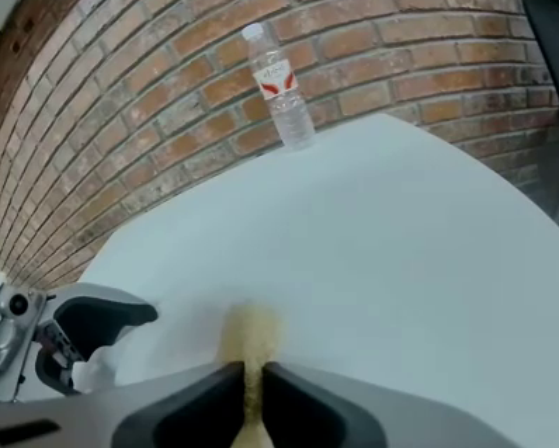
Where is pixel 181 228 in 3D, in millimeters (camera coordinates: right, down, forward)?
(-170, 4, 348)

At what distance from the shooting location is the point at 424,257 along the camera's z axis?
0.142m

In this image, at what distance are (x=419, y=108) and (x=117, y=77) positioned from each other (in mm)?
652

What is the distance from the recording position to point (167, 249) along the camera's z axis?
0.307 m

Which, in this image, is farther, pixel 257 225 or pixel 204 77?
pixel 204 77

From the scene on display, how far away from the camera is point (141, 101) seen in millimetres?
388

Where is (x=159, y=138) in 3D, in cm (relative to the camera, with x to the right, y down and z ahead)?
(-27.1, -20.8, 44.0)

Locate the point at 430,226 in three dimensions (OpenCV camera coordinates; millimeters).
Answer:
(125, -1, 161)

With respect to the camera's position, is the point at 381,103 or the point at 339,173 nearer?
the point at 339,173

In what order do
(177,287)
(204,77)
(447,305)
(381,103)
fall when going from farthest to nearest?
1. (381,103)
2. (204,77)
3. (177,287)
4. (447,305)

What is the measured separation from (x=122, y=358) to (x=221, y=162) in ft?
1.427

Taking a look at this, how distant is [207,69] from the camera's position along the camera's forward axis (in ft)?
1.215

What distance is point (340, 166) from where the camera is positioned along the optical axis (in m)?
0.297

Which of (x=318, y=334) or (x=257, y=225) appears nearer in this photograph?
(x=318, y=334)

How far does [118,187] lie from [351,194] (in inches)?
23.26

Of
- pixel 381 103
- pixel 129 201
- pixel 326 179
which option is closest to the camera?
pixel 326 179

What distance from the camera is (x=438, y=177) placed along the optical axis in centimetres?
20.3

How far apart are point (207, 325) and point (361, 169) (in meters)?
0.255

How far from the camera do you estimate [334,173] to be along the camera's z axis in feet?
0.939

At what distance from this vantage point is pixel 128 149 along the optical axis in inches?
17.49

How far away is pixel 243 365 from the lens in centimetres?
9.6

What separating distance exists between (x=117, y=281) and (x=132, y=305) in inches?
8.21

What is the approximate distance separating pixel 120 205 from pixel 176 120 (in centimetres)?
31.8
